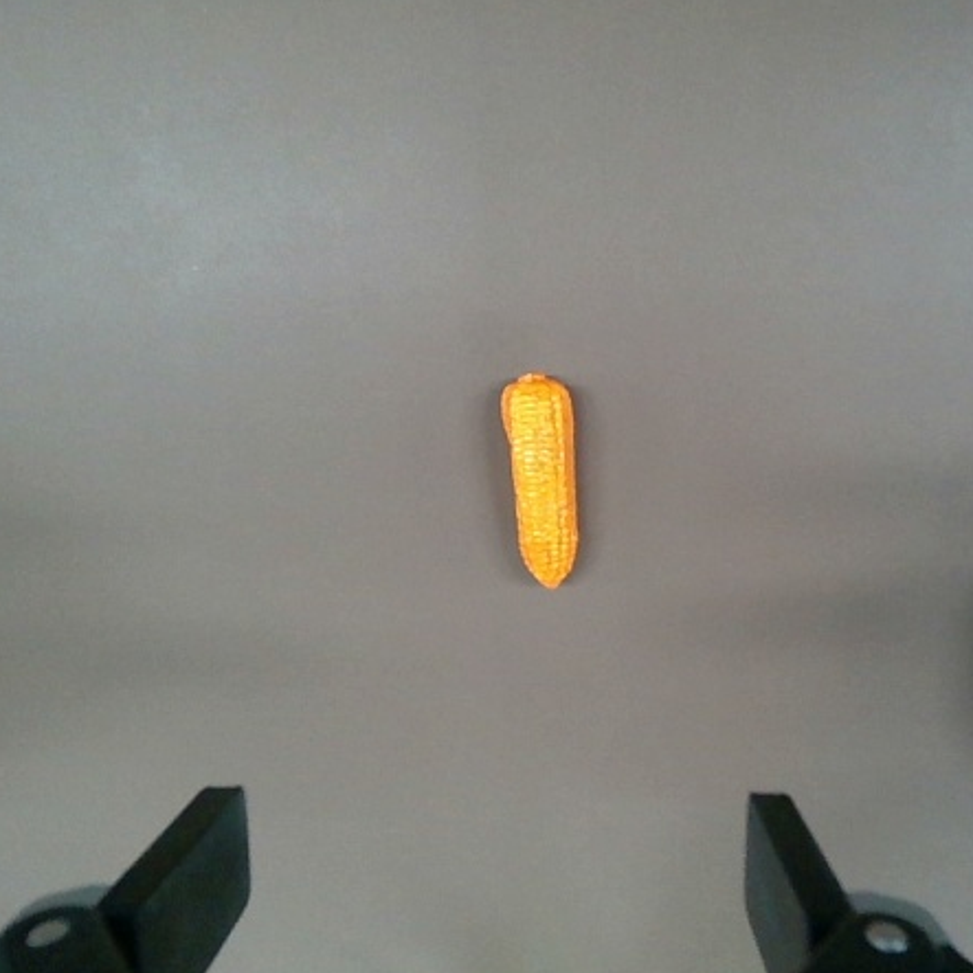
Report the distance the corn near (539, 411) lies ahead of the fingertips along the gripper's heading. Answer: 351 mm.
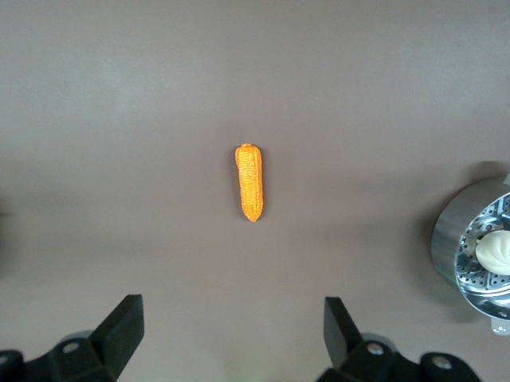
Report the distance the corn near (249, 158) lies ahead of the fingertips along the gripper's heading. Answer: 349 mm.
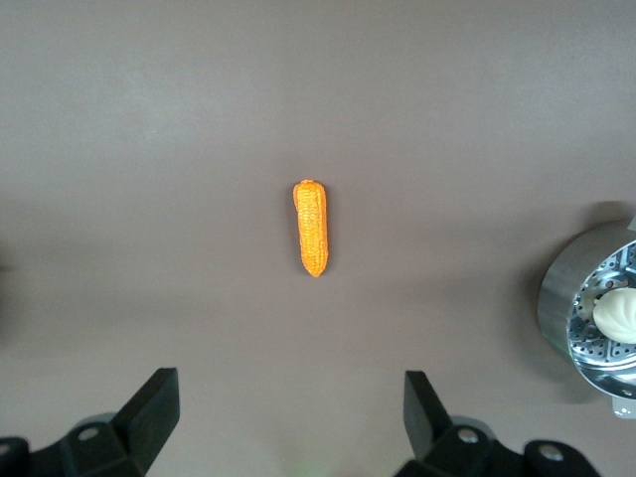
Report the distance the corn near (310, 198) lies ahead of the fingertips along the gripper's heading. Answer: 349 mm.
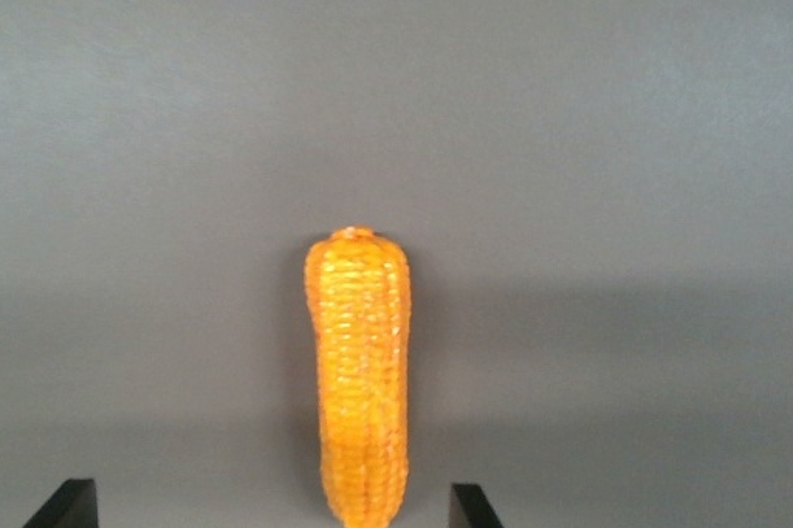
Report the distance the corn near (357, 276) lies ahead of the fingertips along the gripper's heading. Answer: 71 mm.
